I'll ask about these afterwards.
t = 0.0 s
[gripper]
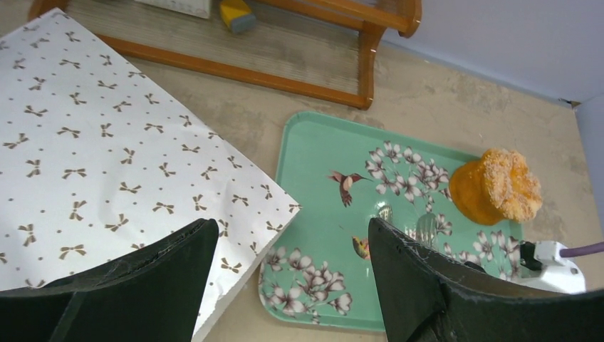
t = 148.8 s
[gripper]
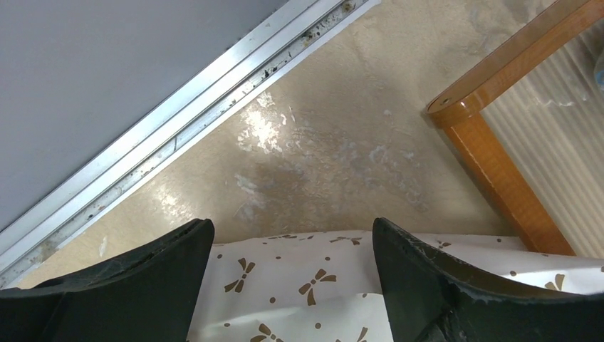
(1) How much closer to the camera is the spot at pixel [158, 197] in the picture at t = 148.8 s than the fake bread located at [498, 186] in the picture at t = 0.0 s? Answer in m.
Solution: 0.260
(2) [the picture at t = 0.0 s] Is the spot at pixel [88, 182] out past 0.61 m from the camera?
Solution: Nope
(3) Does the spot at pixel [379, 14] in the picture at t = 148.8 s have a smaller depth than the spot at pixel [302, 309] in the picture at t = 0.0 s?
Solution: Yep
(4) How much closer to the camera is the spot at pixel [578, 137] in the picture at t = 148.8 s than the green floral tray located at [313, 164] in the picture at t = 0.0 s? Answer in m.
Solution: 0.281
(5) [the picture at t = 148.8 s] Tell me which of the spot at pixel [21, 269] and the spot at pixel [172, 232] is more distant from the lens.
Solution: spot at pixel [21, 269]
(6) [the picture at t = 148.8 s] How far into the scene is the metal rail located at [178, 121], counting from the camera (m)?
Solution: 0.213
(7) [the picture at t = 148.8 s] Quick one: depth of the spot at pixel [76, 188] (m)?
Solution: 0.224
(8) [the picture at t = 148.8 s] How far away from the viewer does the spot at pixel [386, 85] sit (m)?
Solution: 0.189
